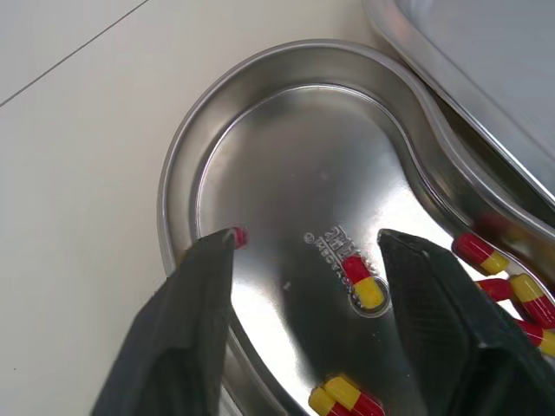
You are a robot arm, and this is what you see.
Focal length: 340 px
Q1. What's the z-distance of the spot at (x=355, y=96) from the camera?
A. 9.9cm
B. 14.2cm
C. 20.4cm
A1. B

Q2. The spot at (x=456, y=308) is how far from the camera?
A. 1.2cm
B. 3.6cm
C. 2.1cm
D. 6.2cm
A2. D

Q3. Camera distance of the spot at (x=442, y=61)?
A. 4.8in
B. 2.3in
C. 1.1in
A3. A

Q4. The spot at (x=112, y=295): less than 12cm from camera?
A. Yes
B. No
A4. B

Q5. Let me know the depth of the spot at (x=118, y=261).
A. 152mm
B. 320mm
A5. A

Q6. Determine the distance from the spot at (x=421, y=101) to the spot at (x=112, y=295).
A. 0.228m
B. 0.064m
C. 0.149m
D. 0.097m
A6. C

